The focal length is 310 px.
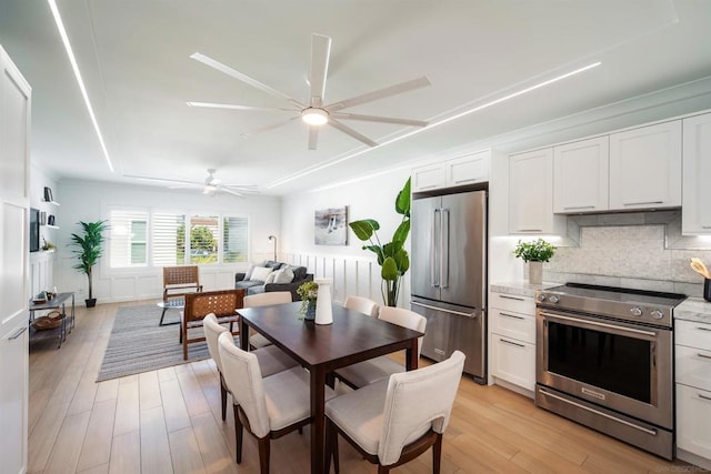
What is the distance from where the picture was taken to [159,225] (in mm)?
7246

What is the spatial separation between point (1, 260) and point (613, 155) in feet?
13.2

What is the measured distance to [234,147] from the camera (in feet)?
13.5

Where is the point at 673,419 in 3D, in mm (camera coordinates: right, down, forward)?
(2110, 1208, 2061)

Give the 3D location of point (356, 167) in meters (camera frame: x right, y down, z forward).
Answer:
(0.01, -1.15, 5.12)

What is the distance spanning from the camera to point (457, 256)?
130 inches

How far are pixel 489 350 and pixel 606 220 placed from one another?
1646mm

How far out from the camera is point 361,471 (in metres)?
1.95

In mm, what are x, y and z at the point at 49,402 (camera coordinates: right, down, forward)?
(-2660, 1439, 2701)

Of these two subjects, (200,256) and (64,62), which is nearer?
(64,62)

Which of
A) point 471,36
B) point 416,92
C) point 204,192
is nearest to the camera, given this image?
point 471,36

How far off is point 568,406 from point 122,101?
4593 mm

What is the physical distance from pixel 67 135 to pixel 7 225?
2.85m

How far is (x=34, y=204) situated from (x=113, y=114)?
10.1ft

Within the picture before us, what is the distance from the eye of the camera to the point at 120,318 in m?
5.43

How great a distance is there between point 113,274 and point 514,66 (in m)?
8.08

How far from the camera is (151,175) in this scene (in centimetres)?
592

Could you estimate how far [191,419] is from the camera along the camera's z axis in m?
2.50

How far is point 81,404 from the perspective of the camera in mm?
2686

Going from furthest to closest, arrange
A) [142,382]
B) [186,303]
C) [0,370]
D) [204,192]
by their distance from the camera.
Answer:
[204,192] > [186,303] > [142,382] > [0,370]

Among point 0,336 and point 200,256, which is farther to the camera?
point 200,256

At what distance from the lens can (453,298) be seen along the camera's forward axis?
334 centimetres

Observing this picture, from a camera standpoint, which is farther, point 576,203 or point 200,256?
point 200,256
